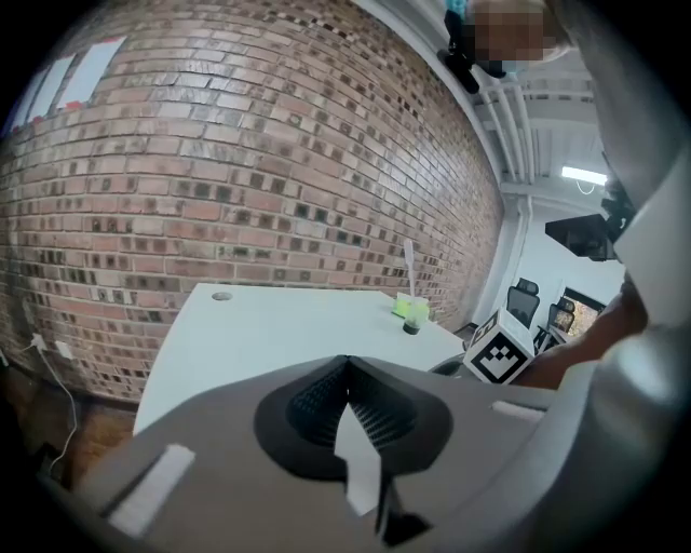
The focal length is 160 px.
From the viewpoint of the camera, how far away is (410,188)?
76.5 centimetres

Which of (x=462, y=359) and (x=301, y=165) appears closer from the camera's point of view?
(x=462, y=359)

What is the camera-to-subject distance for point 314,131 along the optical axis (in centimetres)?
45.5

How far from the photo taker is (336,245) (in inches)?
25.66

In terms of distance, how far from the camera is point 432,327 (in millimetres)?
542

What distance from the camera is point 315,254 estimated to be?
2.024 ft

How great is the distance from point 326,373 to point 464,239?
1.743m

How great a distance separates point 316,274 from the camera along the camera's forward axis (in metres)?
0.647

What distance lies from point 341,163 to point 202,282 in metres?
0.645

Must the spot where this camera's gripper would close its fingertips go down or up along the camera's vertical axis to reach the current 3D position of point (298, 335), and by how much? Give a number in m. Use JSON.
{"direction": "down", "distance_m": 0.082}

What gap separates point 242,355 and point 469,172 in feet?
6.017

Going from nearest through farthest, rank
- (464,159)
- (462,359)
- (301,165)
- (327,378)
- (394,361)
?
(327,378)
(462,359)
(394,361)
(301,165)
(464,159)

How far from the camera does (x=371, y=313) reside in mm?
551

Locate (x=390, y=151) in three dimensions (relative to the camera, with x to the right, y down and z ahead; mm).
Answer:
(216, -570, 632)

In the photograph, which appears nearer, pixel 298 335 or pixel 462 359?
pixel 462 359

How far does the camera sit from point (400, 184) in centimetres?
71.9

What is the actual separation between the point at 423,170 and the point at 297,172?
0.720 m

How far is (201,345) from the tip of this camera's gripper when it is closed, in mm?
296

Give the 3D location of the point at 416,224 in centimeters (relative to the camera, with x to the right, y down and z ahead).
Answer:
(41.8, -29.4, 87.0)

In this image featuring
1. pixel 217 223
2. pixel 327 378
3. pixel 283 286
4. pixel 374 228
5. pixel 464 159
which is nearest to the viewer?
pixel 327 378

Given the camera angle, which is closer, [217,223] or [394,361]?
[394,361]

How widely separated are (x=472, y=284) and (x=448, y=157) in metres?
1.746

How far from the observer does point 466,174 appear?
1055 mm

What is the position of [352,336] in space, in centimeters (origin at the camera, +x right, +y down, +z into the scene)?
(2.3, 15.5, 39.5)

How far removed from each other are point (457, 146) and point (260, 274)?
154.7 centimetres

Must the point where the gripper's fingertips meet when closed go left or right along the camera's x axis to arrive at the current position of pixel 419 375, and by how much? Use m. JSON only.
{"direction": "right", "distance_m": 0.033}

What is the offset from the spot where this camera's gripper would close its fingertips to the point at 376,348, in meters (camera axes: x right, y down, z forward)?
(0.071, 0.123, 0.258)
